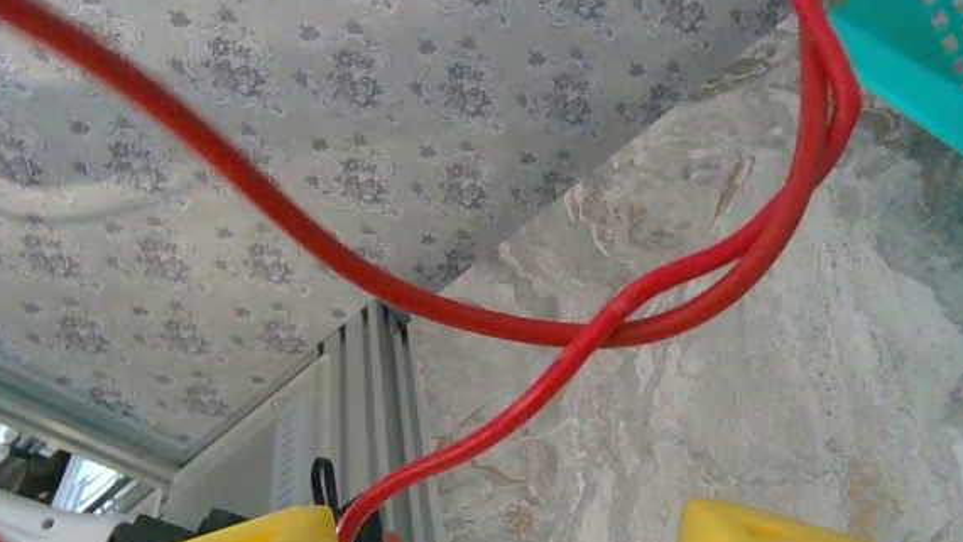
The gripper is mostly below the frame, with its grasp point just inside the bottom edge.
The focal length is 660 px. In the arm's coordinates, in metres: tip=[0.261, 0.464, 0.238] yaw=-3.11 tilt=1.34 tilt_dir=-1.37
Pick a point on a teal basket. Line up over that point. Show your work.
Teal basket: at (935, 12)
Going straight down, the gripper lands: below the image
Error right in the image ≈ 0.151 m
Error up in the image ≈ 0.258 m
Image right, in the arm's axes = (cos(yaw), sin(yaw)) = (cos(-3.11), sin(-3.11)) = (-1.000, -0.032)
Image up, in the arm's axes = (-sin(yaw), cos(yaw)) = (0.032, -1.000)
Move = error right × image right + error up × image up = 0.151 × (-1.000, -0.032) + 0.258 × (0.032, -1.000) = (-0.143, -0.263) m
Goal = tip + move = (0.261, 0.464) + (-0.143, -0.263) = (0.118, 0.201) m
Length of the move = √((-0.143)² + (-0.263)²) = 0.299 m
Lined up to begin with (within 0.02 m)? 0.299 ≥ 0.02, so no
